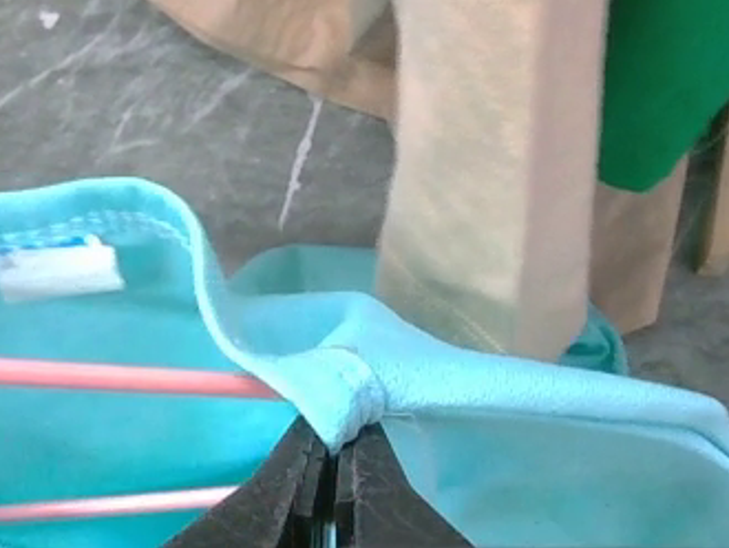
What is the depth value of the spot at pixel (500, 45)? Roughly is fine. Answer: 16 cm
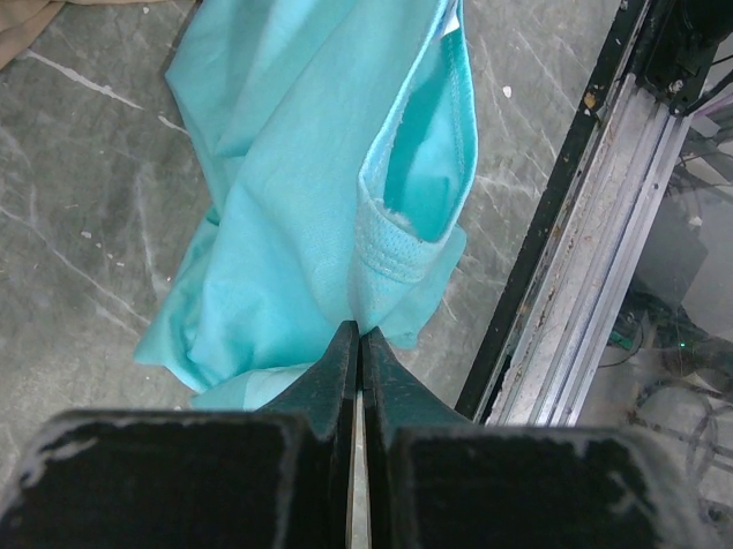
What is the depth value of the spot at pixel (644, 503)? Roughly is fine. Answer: 3 cm
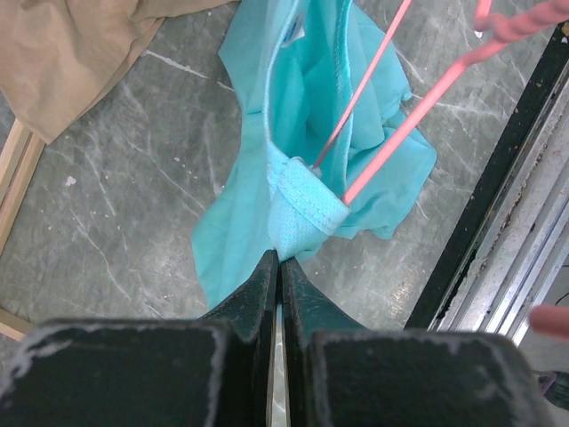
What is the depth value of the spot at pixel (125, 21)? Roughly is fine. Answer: 39 cm
